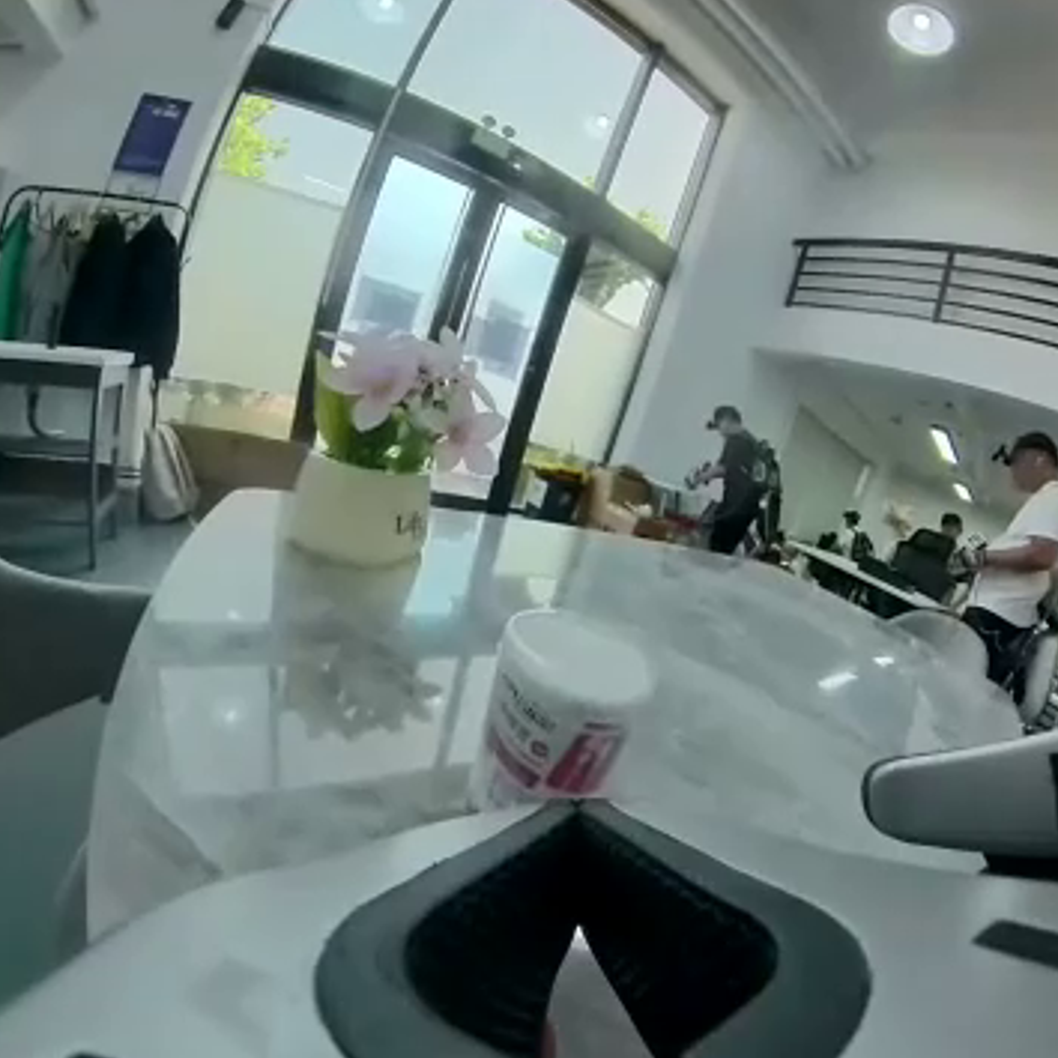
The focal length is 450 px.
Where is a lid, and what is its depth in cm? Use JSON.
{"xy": [581, 659], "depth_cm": 15.1}
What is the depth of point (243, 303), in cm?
201.0
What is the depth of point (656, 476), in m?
3.975
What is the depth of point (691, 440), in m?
4.030
